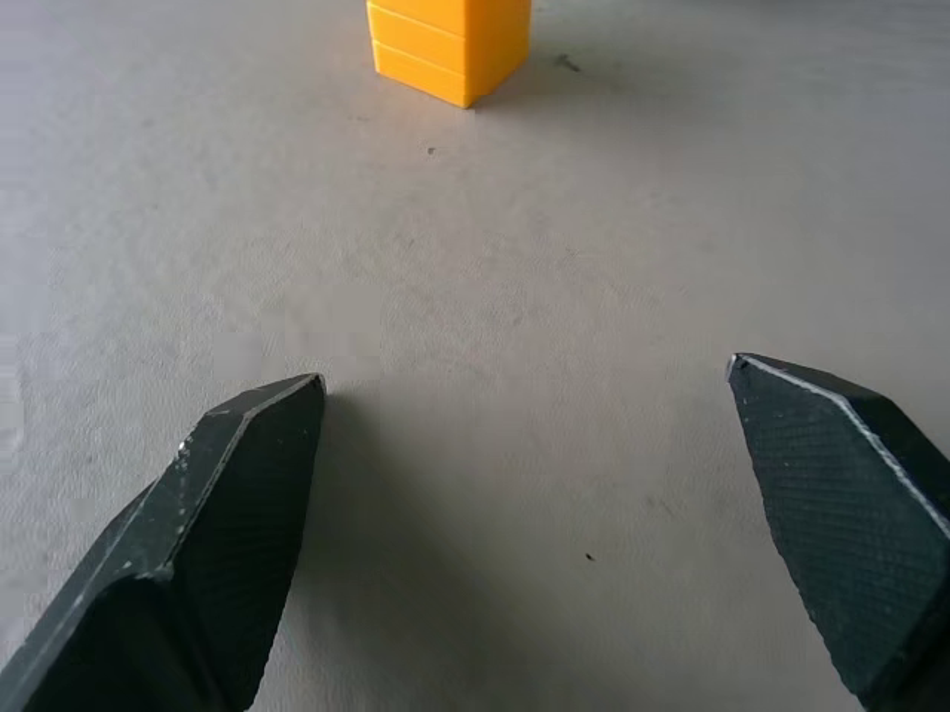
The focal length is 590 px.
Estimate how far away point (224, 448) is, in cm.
6.8
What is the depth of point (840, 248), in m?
0.122
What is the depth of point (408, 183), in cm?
13.5
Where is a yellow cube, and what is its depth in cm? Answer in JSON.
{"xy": [447, 43], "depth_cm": 13.8}
